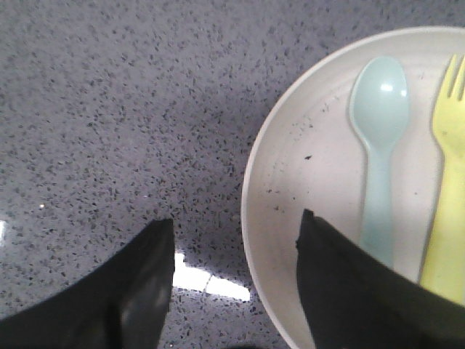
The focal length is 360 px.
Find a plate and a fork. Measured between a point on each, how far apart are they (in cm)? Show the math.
Plate: pixel (307, 163), depth ≈ 21.1 cm
Fork: pixel (443, 273), depth ≈ 18.9 cm
Difference across the image ≈ 8.8 cm
Depth difference = 21.1 - 18.9 = 2.2 cm
Straight-line distance = √(difference across the image² + depth difference²) = √(8.8² + 2.2²) = 9.1 cm
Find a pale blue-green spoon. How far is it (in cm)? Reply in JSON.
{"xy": [378, 108], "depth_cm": 20.4}
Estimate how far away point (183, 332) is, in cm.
20.4
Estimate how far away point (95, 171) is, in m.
0.23
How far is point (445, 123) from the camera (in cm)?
20.3
